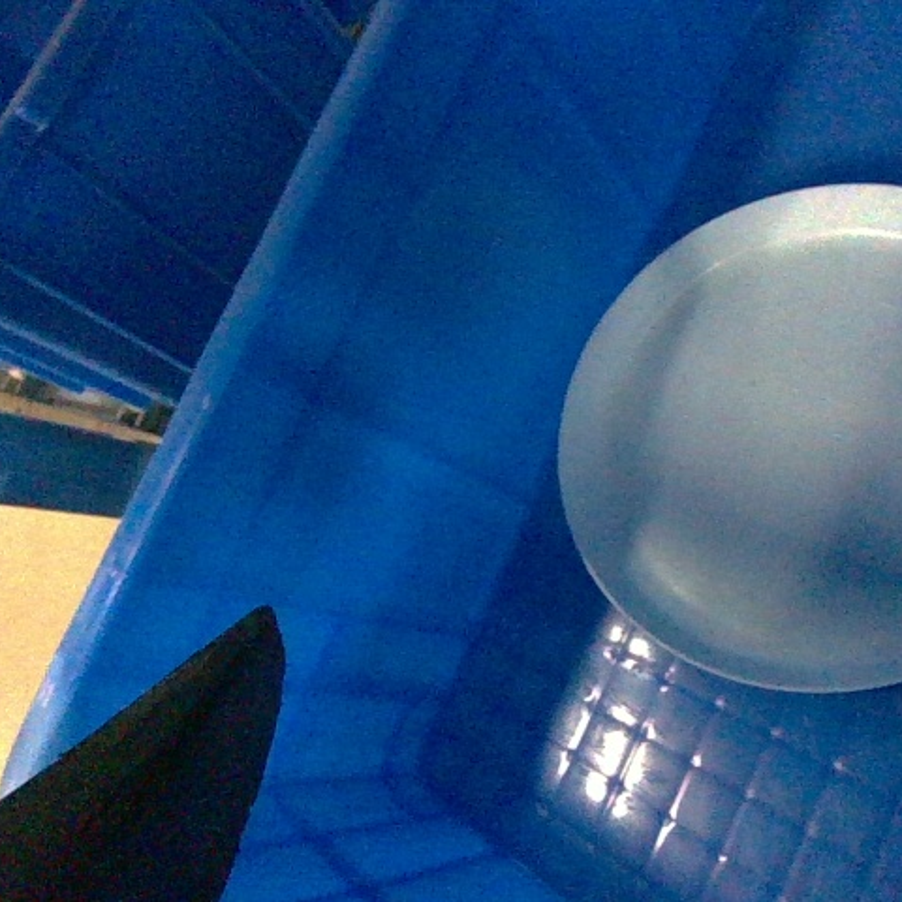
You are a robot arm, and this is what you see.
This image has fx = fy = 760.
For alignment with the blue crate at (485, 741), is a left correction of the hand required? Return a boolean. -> true
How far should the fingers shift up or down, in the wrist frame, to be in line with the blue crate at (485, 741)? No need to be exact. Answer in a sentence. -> Measured in the wrist cam image, the blue crate at (485, 741)'s vertical distance from the end effector's aim line is 0.18 meters down.
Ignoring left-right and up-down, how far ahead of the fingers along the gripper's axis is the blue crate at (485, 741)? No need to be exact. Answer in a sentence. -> The axial distance from the jaws to the blue crate at (485, 741) is 0.13 meters.
